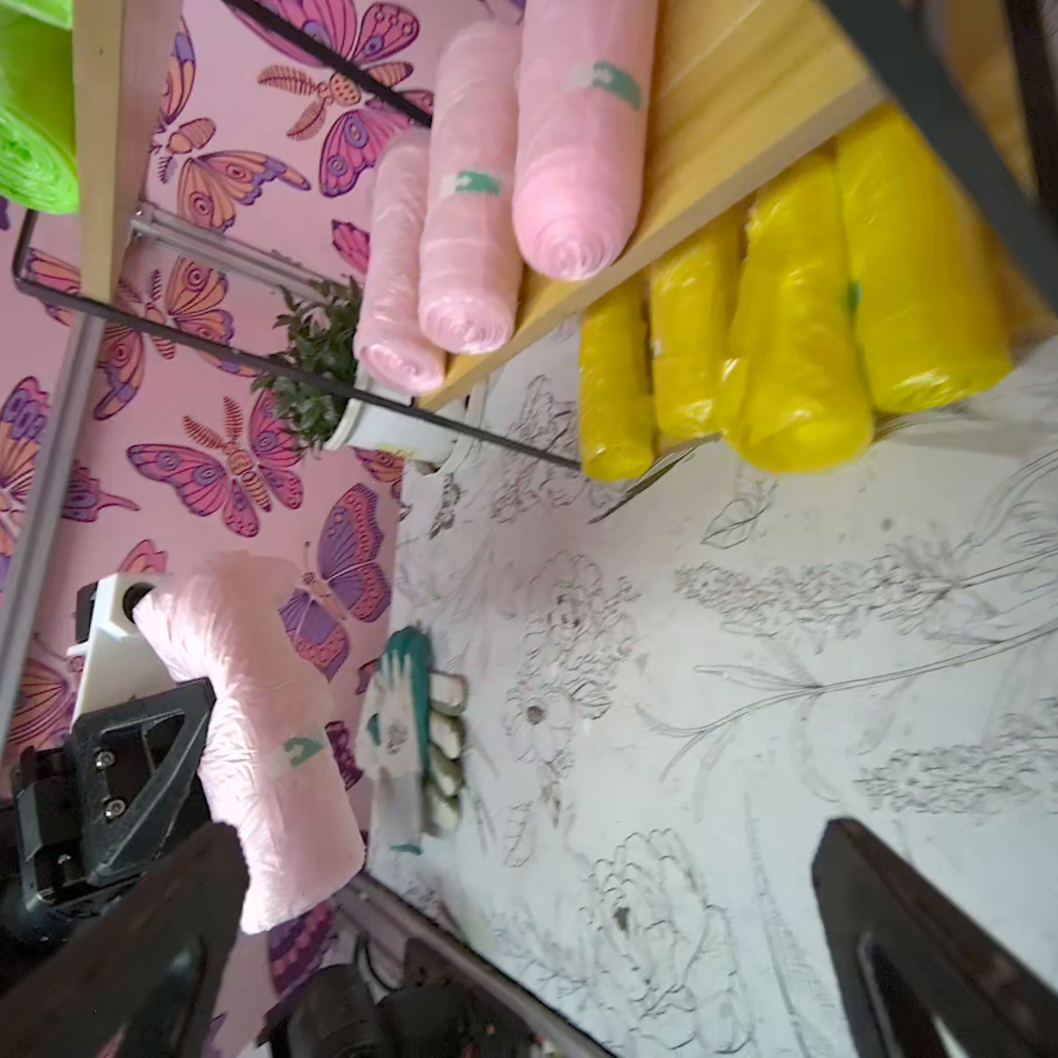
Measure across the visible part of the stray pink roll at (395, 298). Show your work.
Actual size ≈ 13.1 cm
Opposite edges: (384, 152), (402, 390)
Size in the image = √((402 − 384)² + (390 − 152)²) = 239 px
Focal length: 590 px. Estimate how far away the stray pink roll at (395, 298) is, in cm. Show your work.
Depth = focal length × actual size / size in the image = 590 × 13.1 / 239 = 32.3 cm
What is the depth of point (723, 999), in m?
0.325
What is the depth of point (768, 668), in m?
0.338
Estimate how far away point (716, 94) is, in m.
0.200
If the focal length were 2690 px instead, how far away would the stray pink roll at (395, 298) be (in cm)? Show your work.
Depth = focal length × actual size / size in the image = 2690 × 13.1 / 239 = 147.4 cm
